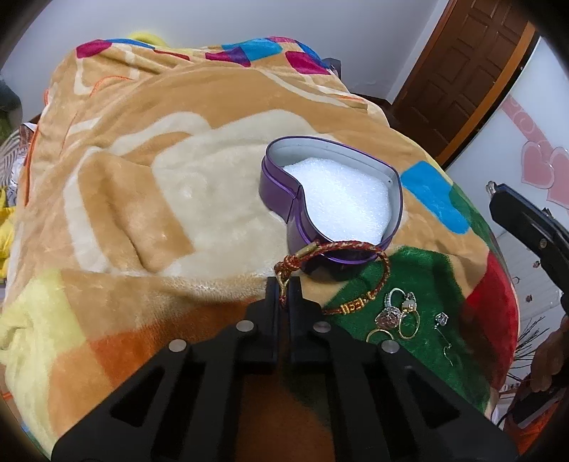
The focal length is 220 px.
Weighing the surface at (336, 138) against the surface at (255, 223) for camera distance, the nearer is the surface at (255, 223).
Measured from the camera, the surface at (225, 64) is 217 mm away.
The additional distance from the camera to the surface at (251, 261), beyond the surface at (166, 313), is 36 mm.
